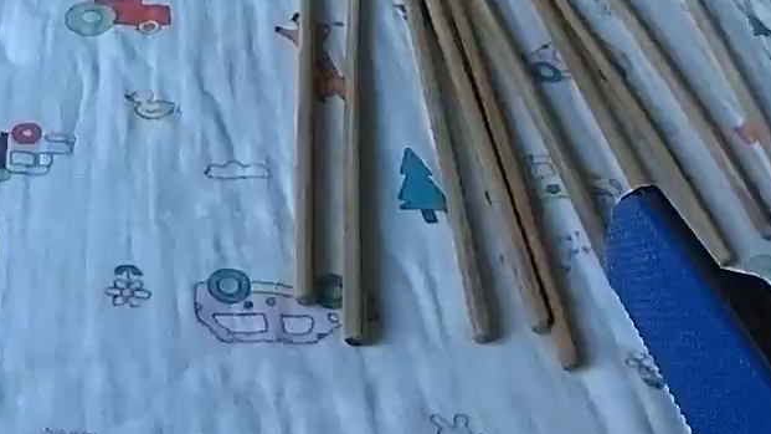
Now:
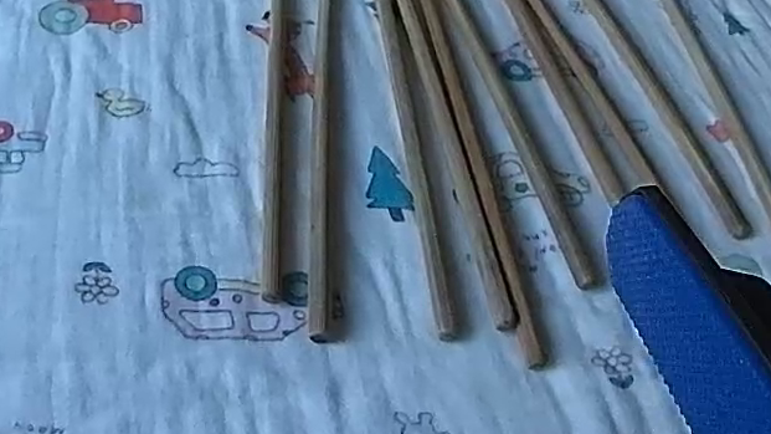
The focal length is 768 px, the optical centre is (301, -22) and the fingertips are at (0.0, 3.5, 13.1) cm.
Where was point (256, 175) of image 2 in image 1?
[288, 178]
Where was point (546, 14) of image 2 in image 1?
[574, 16]
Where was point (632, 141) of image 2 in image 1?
[662, 143]
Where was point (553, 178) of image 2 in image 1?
[584, 180]
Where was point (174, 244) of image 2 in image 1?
[206, 247]
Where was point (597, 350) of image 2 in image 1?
[631, 351]
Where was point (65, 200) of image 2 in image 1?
[95, 204]
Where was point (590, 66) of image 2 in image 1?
[619, 68]
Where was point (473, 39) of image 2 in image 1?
[503, 40]
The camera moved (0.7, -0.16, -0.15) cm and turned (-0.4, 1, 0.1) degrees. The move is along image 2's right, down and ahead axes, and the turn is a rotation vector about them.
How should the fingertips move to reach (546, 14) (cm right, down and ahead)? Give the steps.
Same point in image 1: (574, 16)
Lens distortion: too large to triangulate
Estimated depth ≈ 33.7 cm
Right of the camera ≈ 11.1 cm
Down from the camera ≈ 1.6 cm
From the fingertips = (right, down, depth) − fingertips = (11.1, 1.6, 33.7) − (0.0, 3.5, 13.1) = (11.1, -1.9, 20.6) cm
Would the fingertips close on that exact spot? no
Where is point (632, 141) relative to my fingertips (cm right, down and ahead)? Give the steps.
Same point in image 1: (662, 143)
Lens distortion: too large to triangulate
Estimated depth ≈ 27.6 cm
Right of the camera ≈ 12.9 cm
Down from the camera ≈ 6.4 cm
From the fingertips = (right, down, depth) − fingertips = (12.9, 6.4, 27.6) − (0.0, 3.5, 13.1) = (12.9, 2.9, 14.5) cm
Would the fingertips close on that exact spot? no
